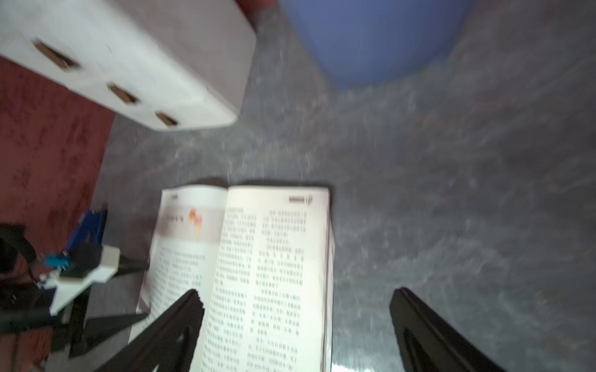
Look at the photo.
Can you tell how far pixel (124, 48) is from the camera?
Somewhere near 0.247 metres.

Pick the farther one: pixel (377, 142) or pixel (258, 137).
Pixel (258, 137), I'd say.

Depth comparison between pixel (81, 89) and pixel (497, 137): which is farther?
Pixel (81, 89) lies farther out.

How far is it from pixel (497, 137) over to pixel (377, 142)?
It comes to 0.120 metres.

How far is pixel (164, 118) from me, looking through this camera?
It's 0.405 metres away.

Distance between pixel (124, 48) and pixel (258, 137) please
They're about 0.196 metres apart.

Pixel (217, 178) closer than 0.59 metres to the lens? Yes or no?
Yes

